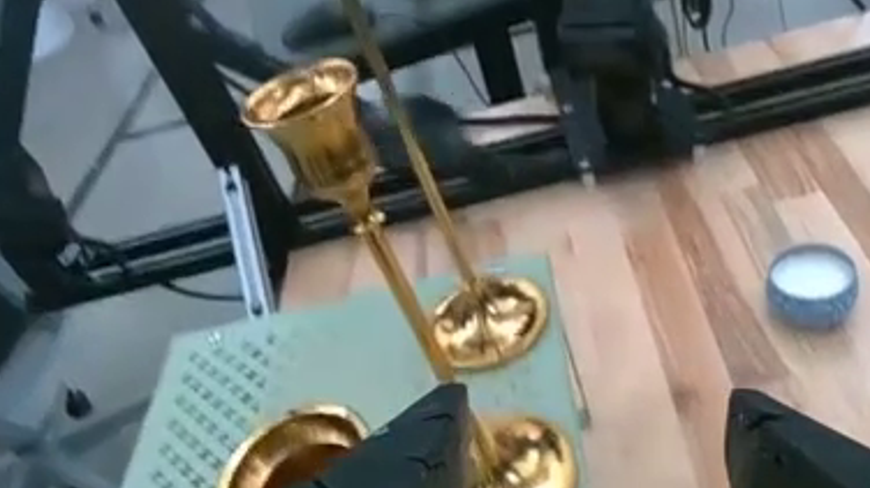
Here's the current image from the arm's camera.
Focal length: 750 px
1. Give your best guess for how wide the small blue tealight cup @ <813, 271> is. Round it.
6 centimeters
